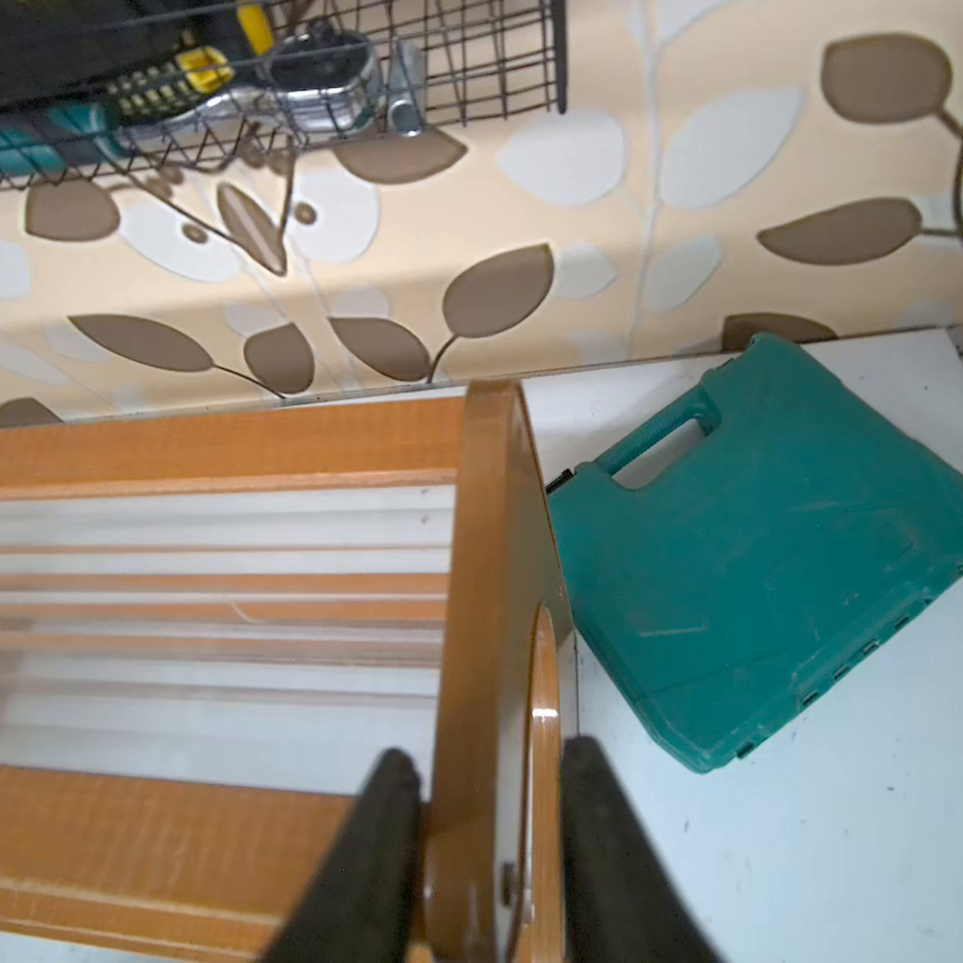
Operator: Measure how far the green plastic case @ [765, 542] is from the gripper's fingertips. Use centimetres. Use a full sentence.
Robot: The Euclidean distance from the gripper fingertips to the green plastic case @ [765, 542] is 30.1 centimetres.
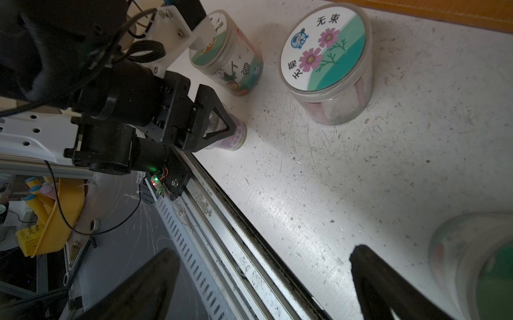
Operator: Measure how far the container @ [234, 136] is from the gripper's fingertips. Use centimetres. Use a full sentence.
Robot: The Euclidean distance from the gripper fingertips to the container @ [234, 136] is 19.7 centimetres.
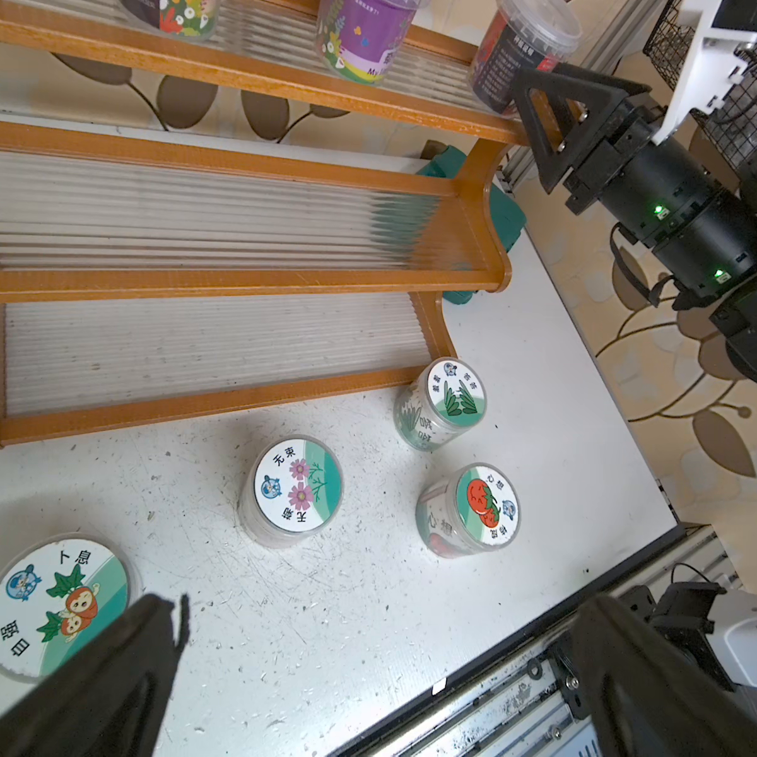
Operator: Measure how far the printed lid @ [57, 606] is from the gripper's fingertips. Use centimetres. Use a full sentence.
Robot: The Euclidean distance from the gripper fingertips to the printed lid @ [57, 606] is 28.9 centimetres.
